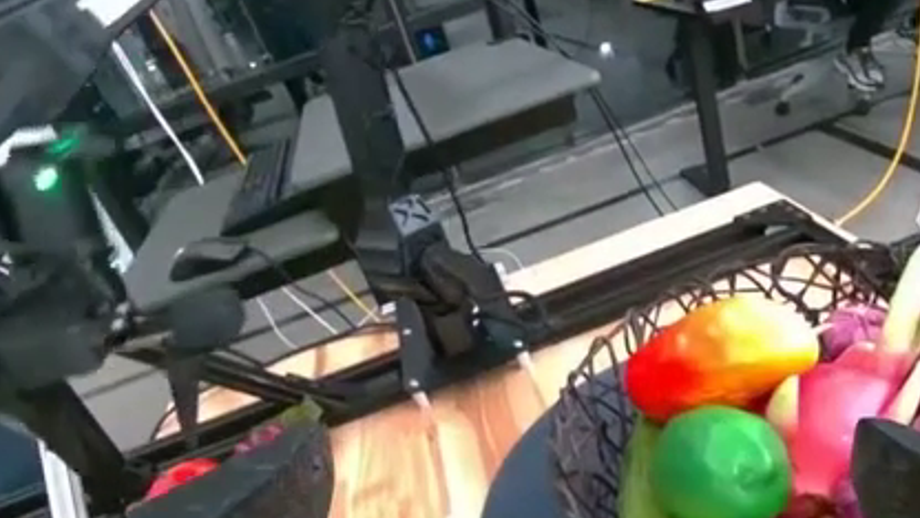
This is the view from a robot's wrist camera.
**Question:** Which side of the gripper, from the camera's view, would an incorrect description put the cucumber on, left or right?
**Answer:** left

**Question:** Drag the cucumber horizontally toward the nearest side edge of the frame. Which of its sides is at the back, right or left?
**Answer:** left

